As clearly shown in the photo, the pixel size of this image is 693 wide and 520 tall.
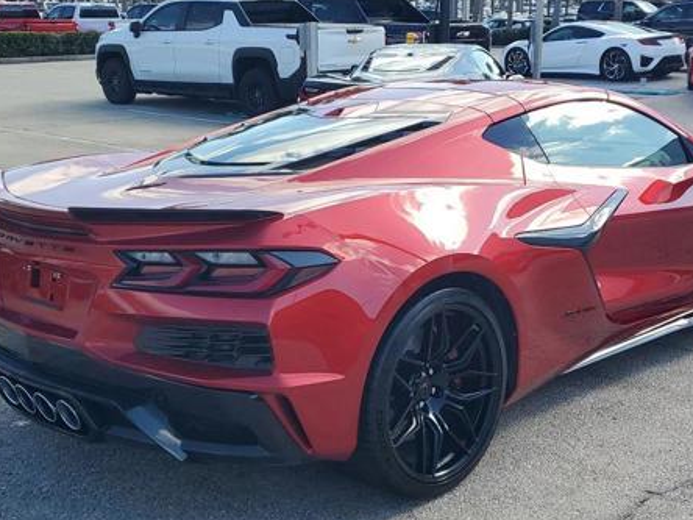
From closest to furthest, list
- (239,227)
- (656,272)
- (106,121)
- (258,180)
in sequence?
(239,227), (258,180), (656,272), (106,121)

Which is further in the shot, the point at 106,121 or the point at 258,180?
the point at 106,121

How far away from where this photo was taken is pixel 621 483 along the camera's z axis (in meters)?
3.73

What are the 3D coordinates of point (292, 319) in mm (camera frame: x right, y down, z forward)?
(-158, 175, 3070)

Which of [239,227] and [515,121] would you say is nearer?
[239,227]

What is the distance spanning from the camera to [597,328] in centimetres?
424

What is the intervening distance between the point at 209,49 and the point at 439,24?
4567 millimetres

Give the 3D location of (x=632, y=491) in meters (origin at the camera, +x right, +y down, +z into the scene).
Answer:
(1.02, 0.82, 3.66)

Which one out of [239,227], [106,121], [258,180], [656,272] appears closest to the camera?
[239,227]

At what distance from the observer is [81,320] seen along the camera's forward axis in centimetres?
331

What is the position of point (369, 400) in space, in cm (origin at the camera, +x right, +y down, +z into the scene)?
(7, 44, 329)

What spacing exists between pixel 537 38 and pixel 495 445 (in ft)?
47.9

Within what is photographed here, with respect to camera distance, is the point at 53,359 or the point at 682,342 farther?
the point at 682,342

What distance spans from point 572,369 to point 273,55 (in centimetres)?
1226

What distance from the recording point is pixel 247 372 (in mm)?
3075

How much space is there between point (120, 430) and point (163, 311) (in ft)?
1.45

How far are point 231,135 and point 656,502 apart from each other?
2392 mm

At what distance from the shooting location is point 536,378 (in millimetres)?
3998

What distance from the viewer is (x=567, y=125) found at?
4423 mm

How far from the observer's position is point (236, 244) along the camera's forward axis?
312 cm

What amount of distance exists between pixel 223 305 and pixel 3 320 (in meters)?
0.96

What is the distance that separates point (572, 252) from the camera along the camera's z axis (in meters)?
4.01

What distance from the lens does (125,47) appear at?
60.4ft
